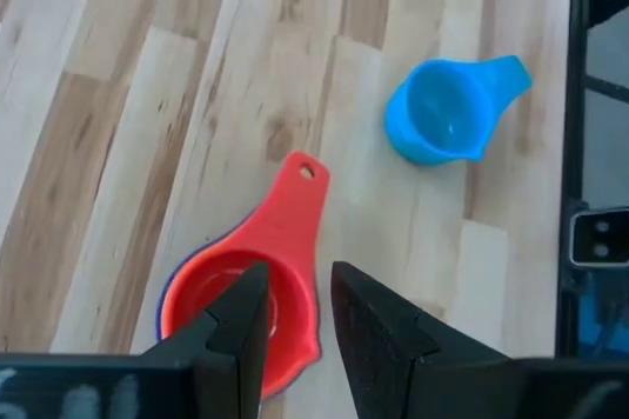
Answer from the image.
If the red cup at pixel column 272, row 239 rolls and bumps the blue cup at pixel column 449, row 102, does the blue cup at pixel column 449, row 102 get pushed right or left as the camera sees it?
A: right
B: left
A

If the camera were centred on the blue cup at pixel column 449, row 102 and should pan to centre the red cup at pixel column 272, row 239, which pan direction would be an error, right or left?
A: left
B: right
B

